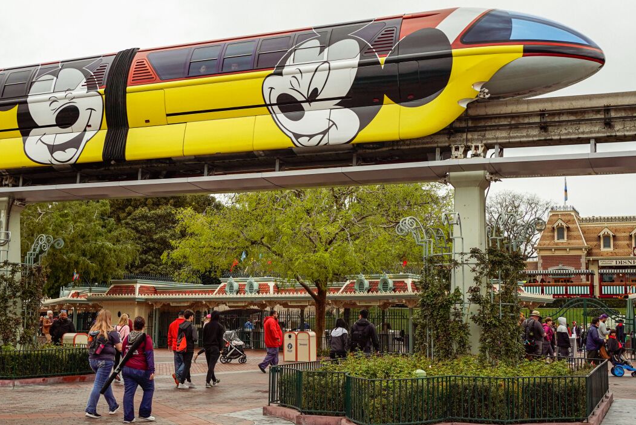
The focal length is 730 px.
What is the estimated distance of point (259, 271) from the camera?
33.8 m

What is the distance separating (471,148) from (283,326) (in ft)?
73.4

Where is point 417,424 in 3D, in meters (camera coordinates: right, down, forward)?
(1.38, 2.93, 10.11)

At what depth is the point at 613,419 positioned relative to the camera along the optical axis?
467 inches

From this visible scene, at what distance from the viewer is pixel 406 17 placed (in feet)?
48.8

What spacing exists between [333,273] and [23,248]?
17902 millimetres

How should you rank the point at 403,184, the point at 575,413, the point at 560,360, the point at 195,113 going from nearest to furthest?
the point at 575,413 → the point at 560,360 → the point at 195,113 → the point at 403,184

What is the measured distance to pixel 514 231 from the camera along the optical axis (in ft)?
45.8

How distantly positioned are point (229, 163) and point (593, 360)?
9.19m

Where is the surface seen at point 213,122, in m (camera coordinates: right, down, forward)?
(-2.29, -1.97, 16.24)

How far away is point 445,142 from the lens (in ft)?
49.1

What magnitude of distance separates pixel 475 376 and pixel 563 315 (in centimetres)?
2078

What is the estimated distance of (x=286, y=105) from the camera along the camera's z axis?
15.5 m

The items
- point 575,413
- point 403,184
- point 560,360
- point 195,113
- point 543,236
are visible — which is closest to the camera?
point 575,413

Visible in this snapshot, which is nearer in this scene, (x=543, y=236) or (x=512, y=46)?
(x=512, y=46)

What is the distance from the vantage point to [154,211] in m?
55.4

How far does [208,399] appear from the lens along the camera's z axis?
14.7 meters

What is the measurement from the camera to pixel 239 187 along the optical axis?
1695 centimetres

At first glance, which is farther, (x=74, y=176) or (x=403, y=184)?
(x=403, y=184)

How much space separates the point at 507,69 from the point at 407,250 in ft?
49.9

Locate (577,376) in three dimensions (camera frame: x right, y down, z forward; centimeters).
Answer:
(378, 238, 1058)

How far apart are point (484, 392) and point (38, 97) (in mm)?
12981

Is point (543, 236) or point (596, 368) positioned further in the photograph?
point (543, 236)
